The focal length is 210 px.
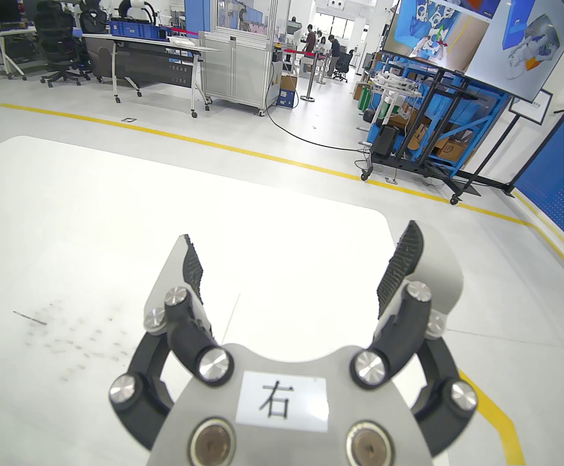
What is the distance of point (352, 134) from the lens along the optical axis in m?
3.173

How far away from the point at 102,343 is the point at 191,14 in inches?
233.54

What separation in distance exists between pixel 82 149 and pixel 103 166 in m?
0.110

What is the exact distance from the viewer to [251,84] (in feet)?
9.376

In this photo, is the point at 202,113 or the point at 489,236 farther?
the point at 202,113

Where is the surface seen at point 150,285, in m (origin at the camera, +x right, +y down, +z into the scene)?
(-0.183, 0.089, 0.287)

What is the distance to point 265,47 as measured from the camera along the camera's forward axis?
254.3 centimetres

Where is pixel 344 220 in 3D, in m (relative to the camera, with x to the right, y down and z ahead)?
(0.135, -0.002, 0.454)

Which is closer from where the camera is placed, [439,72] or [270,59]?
[439,72]

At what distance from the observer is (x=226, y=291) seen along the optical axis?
299 millimetres

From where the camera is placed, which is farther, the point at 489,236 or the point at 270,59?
the point at 270,59

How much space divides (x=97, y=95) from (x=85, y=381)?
4.017 meters

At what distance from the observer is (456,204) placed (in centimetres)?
200.8

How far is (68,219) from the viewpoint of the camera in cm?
34.0

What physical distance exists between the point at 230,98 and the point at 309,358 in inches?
135.63

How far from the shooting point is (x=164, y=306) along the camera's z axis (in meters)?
0.082

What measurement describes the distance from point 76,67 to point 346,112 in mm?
4718

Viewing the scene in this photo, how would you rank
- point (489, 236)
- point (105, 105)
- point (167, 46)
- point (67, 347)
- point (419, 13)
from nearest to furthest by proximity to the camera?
point (67, 347) → point (419, 13) → point (489, 236) → point (167, 46) → point (105, 105)

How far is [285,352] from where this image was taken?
10.03 inches

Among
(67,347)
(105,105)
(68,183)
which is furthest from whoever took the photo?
(105,105)

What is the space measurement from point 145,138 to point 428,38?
8.697ft

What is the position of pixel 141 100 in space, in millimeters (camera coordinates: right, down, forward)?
(-1958, -1681, 2823)

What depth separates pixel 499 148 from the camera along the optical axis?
2178 millimetres
